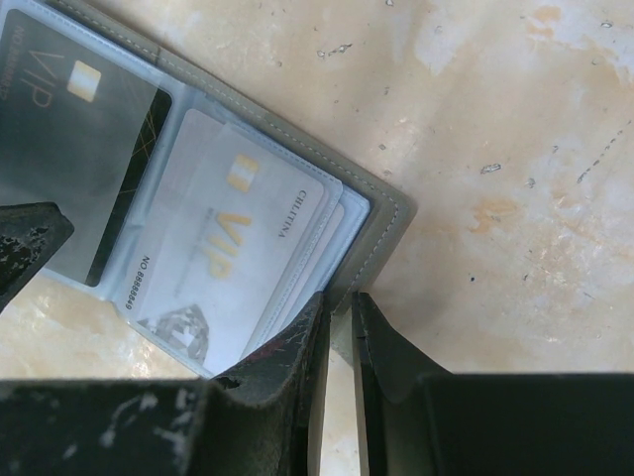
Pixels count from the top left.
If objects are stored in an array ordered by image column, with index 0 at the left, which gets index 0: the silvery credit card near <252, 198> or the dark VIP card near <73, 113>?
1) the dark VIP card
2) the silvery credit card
1)
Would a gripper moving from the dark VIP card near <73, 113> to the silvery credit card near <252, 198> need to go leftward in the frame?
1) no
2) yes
1)
